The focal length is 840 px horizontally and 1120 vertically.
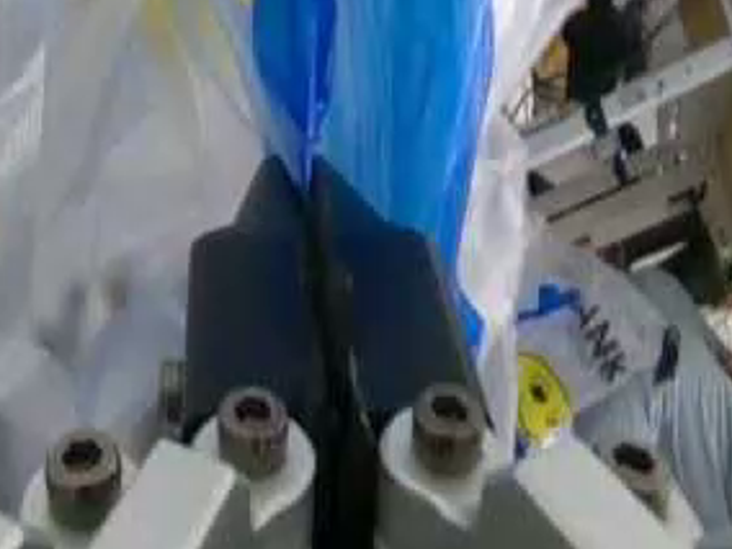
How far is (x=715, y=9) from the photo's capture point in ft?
5.474

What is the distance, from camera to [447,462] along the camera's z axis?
9.2 cm

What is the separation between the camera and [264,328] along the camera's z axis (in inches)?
4.14

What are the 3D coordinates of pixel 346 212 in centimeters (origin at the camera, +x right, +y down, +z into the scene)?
(-0.3, -0.7, 12.2)

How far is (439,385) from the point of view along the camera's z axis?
0.319 feet

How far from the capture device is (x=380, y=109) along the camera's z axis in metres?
0.131

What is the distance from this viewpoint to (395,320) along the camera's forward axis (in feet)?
0.352

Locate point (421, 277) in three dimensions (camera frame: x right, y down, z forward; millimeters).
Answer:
(7, 0, 115)

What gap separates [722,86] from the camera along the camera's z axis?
6.138 ft

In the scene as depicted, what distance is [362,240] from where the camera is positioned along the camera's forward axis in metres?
0.118

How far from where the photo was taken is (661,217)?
2.981 metres
